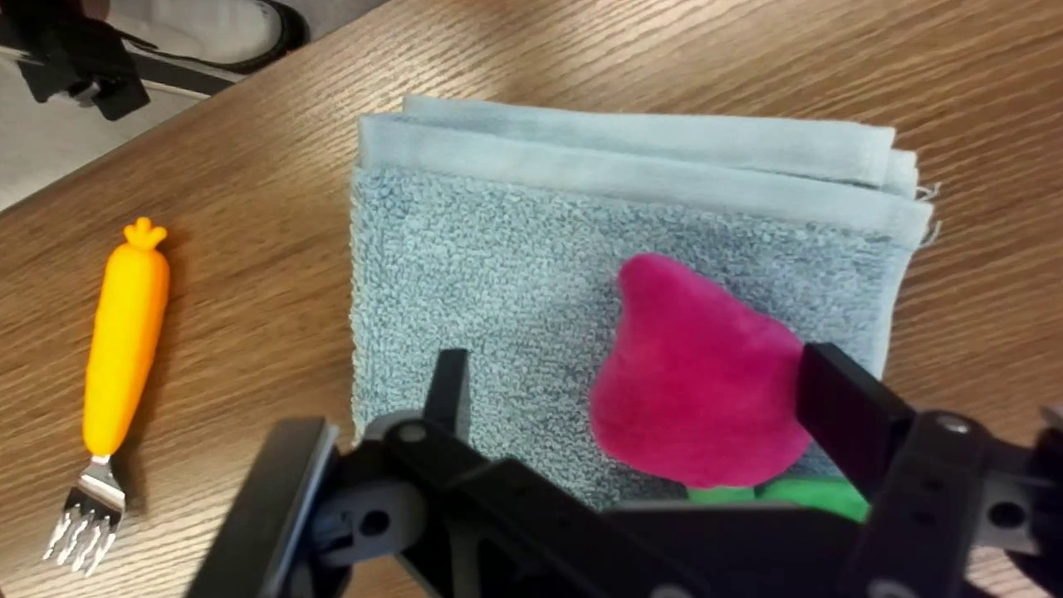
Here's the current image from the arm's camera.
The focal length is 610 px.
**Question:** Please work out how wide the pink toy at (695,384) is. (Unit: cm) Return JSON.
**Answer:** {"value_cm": 5.0}

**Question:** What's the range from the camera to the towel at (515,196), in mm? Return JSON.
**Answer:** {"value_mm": 198}

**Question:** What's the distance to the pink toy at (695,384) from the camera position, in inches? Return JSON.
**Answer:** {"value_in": 6.4}

